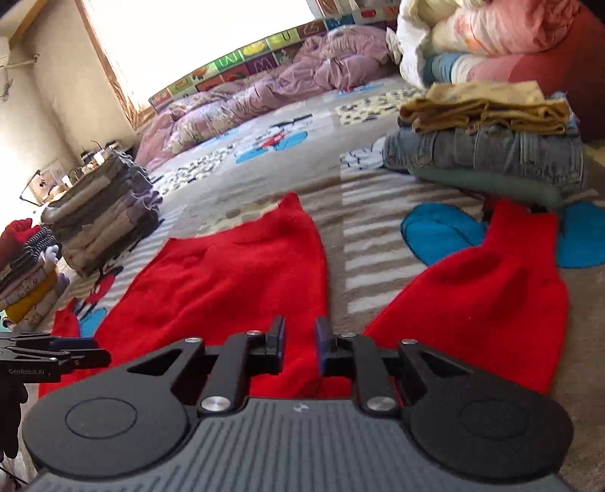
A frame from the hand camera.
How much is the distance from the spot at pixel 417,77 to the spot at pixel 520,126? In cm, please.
roughly 59.7 centimeters

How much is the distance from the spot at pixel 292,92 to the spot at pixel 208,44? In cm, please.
roughly 79.5 centimeters

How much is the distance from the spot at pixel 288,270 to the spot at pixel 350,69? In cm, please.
roughly 112.9 centimeters

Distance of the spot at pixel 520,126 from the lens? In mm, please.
Somewhere near 175 millimeters.

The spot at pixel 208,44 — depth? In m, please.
Roughly 1.324 meters from the viewpoint.

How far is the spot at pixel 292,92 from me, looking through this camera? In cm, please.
I'd estimate 114.7 centimeters.

